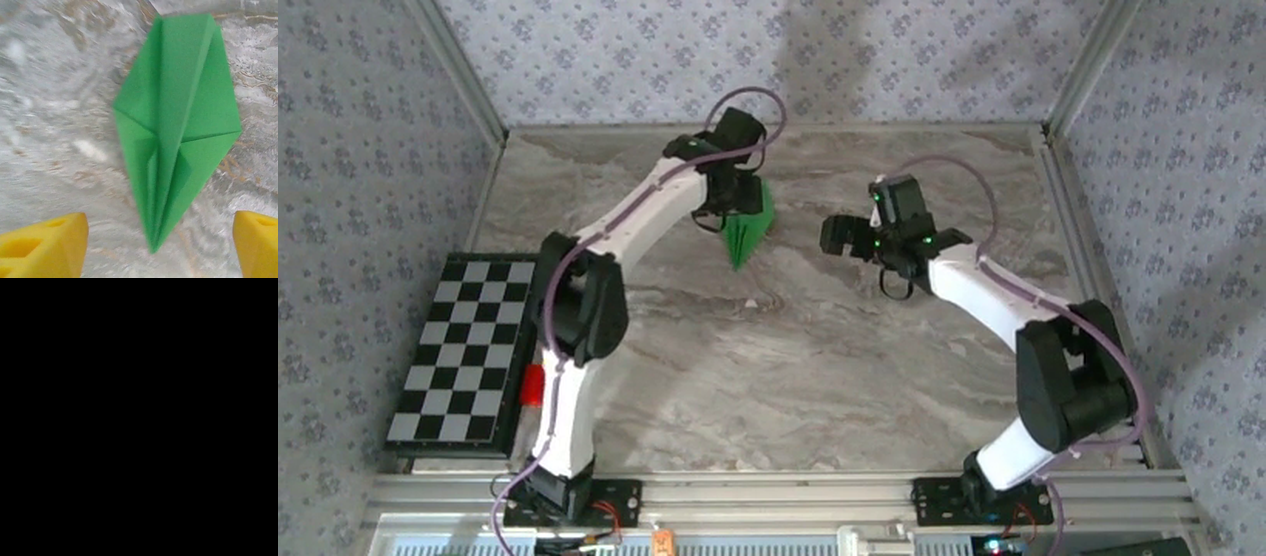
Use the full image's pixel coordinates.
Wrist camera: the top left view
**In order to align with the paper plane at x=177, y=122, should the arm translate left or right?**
right

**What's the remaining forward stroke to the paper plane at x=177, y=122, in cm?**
9.2 cm

